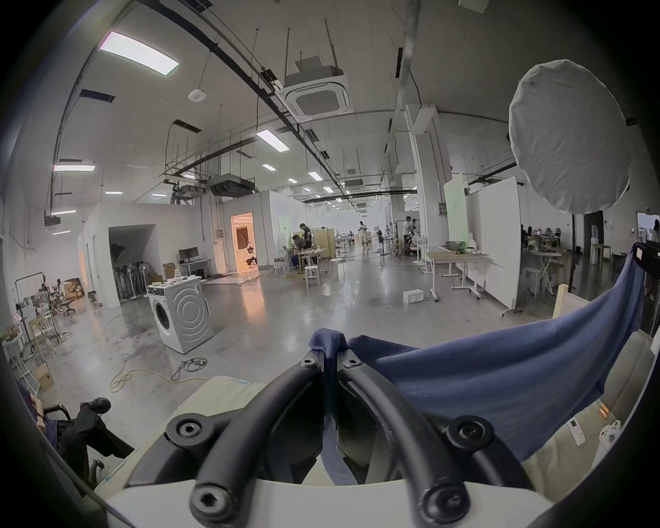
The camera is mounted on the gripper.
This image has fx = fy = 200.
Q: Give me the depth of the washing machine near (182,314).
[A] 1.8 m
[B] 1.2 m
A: A
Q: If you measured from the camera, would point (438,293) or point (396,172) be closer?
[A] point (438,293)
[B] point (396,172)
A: A
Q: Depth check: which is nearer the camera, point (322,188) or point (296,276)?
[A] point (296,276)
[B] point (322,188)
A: A
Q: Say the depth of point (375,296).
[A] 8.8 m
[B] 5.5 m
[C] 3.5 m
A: C
